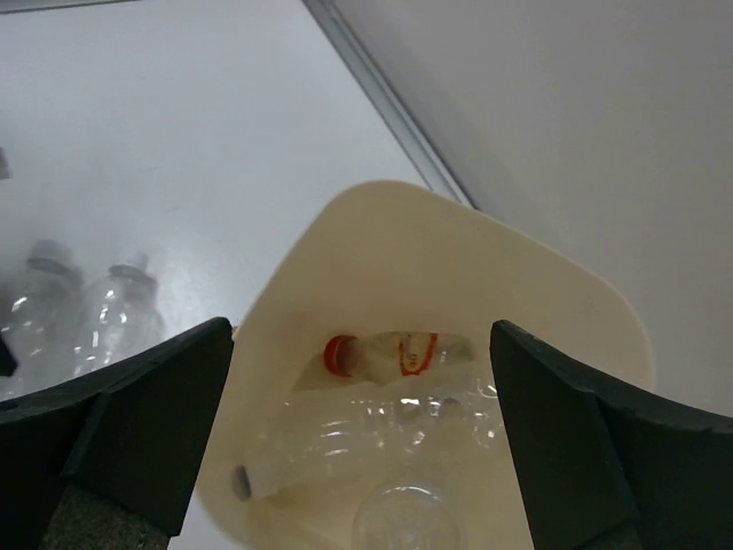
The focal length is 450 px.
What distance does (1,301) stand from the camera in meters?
0.43

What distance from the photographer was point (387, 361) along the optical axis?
42.5 cm

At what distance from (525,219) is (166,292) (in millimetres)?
418

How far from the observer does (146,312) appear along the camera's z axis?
0.45 metres

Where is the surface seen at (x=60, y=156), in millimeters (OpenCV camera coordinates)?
(-364, -133, 511)

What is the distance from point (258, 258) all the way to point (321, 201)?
0.368 ft

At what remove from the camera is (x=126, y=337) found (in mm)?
439

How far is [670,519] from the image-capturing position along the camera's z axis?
0.200 feet

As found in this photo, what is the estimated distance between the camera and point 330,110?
2.095ft

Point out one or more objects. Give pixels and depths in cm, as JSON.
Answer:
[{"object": "red-capped bottle", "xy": [378, 353], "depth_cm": 42.7}]

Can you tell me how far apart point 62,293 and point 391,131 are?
452mm

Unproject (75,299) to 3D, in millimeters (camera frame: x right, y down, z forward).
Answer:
(-301, 28, 444)

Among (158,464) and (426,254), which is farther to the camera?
(426,254)

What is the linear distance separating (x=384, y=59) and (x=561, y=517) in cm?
70.7

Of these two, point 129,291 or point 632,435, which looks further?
point 129,291

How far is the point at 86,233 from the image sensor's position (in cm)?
47.7

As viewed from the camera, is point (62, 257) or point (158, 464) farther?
point (62, 257)

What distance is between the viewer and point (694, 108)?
1.141ft
